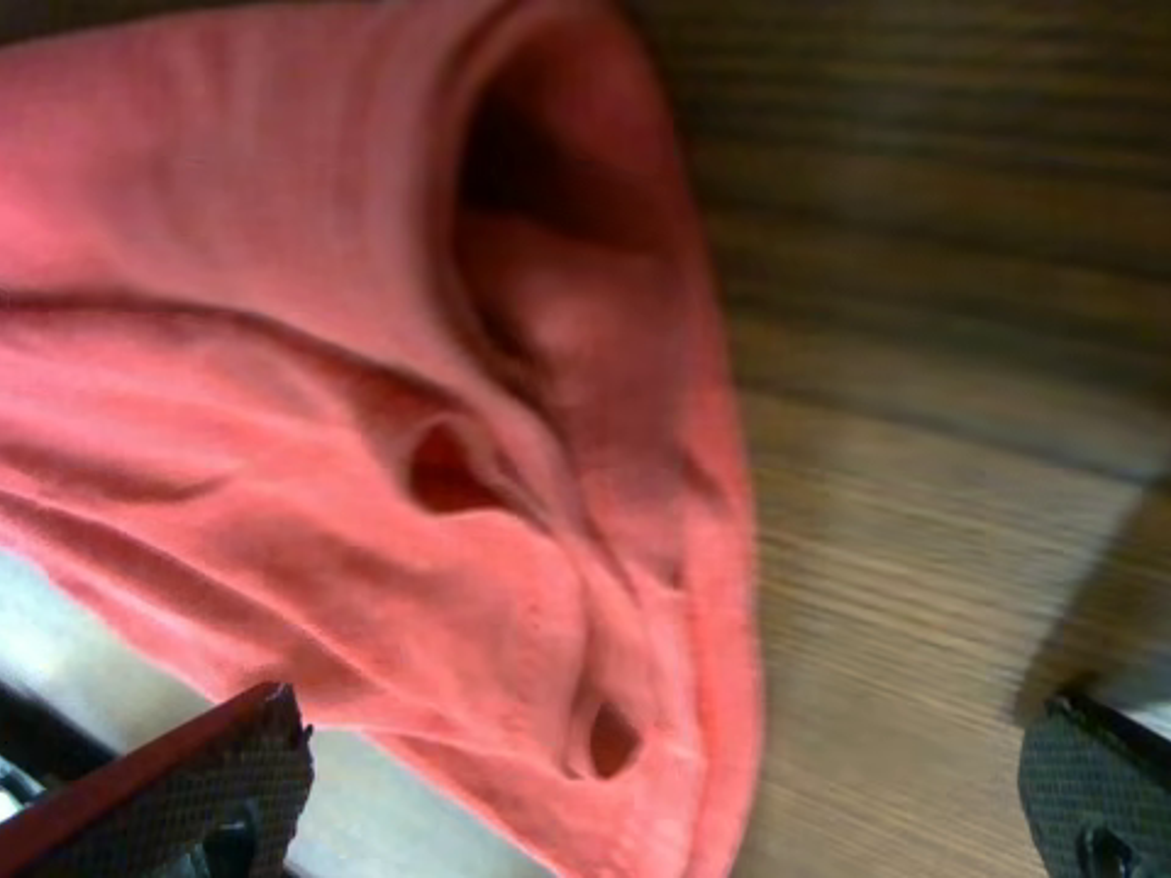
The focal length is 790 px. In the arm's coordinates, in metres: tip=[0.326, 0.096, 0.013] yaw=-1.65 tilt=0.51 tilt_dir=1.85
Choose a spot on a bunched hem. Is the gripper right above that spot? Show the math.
Bunched hem: pixel (552, 488)
Where the gripper would land: (741, 603)
Error right in the image ≈ -0.025 m
Error up in the image ≈ 0.018 m
Image right, in the arm's axes = (cos(yaw), sin(yaw)) = (cos(-1.65), sin(-1.65)) = (-0.079, -0.997)
Image up, in the arm's axes = (-sin(yaw), cos(yaw)) = (0.997, -0.079)
Move = error right × image right + error up × image up = -0.025 × (-0.079, -0.997) + 0.018 × (0.997, -0.079) = (0.020, 0.024) m
Goal = tip + move = (0.326, 0.096) + (0.020, 0.024) = (0.346, 0.120) m
Length of the move = √(0.020² + 0.024²) = 0.031 m
Lined up (within 0.02 m)? 0.031 ≥ 0.02, so no
